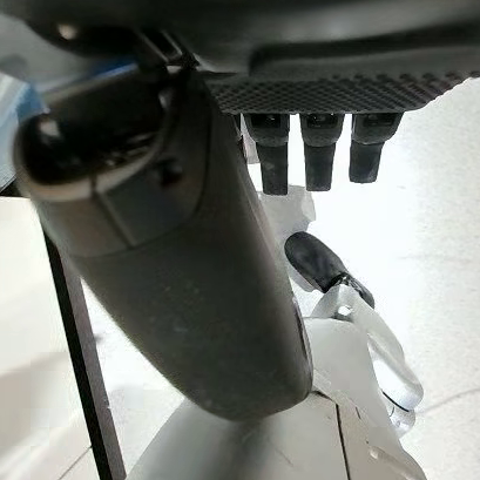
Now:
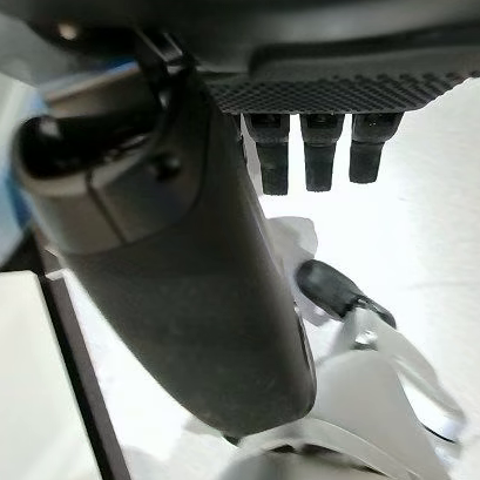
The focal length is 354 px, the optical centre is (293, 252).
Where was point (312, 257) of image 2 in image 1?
[305, 228]
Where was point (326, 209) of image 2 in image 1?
hidden
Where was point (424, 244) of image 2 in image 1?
[415, 234]
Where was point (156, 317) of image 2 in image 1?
on the gripper
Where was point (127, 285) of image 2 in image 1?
on the gripper
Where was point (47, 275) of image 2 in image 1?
hidden
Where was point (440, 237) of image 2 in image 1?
[432, 230]
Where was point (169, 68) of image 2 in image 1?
on the gripper
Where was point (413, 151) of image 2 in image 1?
[423, 140]
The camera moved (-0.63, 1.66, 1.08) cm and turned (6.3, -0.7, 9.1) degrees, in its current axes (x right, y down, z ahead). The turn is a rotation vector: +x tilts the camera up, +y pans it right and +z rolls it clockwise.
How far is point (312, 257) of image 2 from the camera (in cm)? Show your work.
Same point in image 1: (305, 228)
Lens distortion: small
Without the rotation = (305, 228) rotated by (-6.3, 0.7, -9.1) degrees = (308, 265)
Parallax in y = 265 − 257 = 8 px, too small to triangulate
Estimated depth ≈ 64.3 cm
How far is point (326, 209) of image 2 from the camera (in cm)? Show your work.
Same point in image 1: hidden, so can't triangulate
Estimated depth ≈ 64.5 cm
